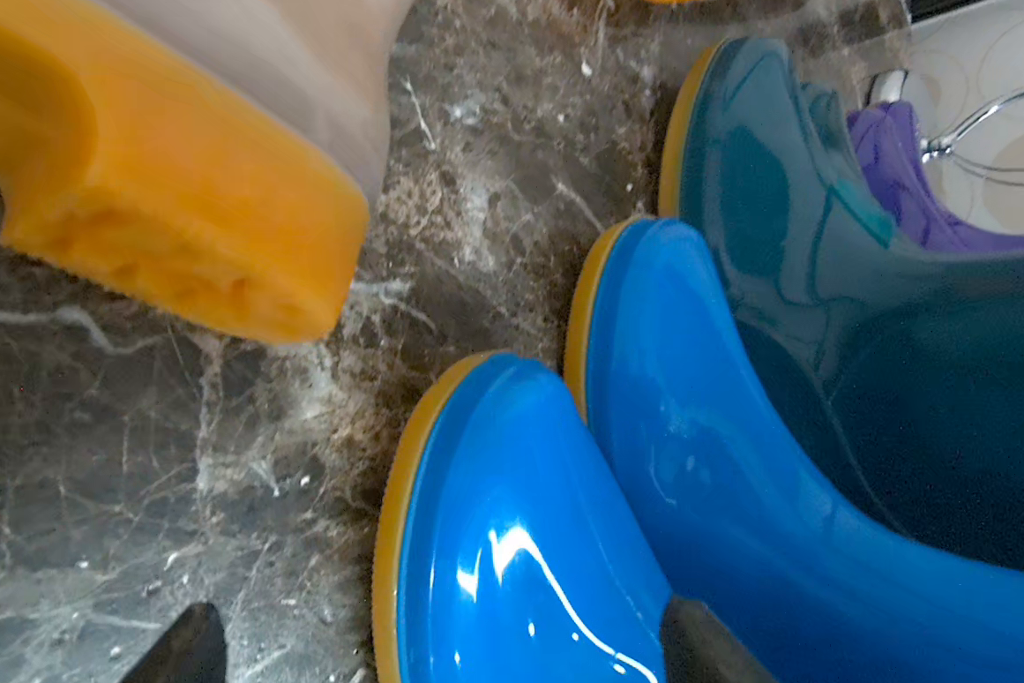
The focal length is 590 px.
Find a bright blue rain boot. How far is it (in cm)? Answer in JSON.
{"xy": [520, 591], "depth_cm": 16.8}
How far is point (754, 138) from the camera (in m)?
0.282
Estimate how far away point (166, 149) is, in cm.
9.7
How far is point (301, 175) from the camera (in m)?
0.115
